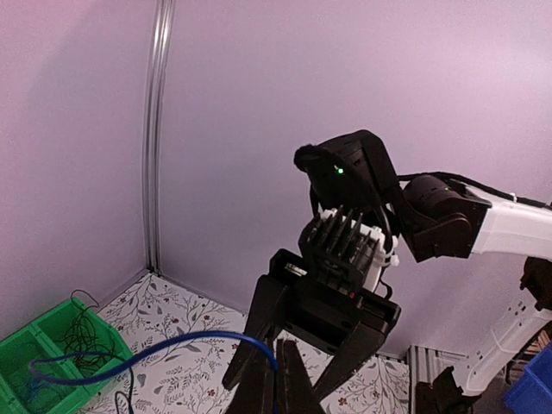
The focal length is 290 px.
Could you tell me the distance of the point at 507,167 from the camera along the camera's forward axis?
0.438 meters

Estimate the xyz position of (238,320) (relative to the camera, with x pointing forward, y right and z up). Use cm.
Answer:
(64.5, -8.1, -27.3)

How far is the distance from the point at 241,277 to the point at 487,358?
0.563m

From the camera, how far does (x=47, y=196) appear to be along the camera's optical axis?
42.5cm

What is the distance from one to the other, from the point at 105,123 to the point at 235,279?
47.5 cm

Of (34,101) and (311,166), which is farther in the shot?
(34,101)

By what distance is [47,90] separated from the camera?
14.34 inches

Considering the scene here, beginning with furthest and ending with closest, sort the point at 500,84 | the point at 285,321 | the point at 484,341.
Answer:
the point at 500,84
the point at 484,341
the point at 285,321

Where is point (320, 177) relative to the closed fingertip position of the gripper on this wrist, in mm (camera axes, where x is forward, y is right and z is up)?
(137, 37, 72)

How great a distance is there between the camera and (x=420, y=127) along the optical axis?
0.476m

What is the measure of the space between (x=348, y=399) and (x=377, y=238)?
50.2cm

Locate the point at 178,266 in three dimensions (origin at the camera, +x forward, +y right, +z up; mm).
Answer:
(773, -261, -177)

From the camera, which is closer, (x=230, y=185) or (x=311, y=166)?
(x=311, y=166)

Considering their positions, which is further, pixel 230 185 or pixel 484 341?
pixel 230 185

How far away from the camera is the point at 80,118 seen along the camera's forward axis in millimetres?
453

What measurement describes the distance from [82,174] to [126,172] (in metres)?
0.132

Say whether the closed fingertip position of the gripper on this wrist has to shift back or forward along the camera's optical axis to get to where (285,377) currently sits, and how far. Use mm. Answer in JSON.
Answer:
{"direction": "back", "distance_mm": 24}

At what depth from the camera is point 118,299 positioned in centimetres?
62.0

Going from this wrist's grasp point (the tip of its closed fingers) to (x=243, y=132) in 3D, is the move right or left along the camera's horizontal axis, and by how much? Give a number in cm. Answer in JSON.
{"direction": "left", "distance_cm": 6.1}

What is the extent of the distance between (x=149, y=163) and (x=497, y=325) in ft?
2.553

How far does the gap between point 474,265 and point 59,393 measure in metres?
0.853

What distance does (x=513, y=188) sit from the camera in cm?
44.3

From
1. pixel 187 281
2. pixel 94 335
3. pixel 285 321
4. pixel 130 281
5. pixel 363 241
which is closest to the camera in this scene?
pixel 363 241

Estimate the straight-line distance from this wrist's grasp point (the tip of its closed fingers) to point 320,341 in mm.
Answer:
129

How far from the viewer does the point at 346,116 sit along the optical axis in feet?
1.689

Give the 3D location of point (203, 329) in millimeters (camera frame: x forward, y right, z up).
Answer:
(599, -155, -279)

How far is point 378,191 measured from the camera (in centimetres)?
23.9
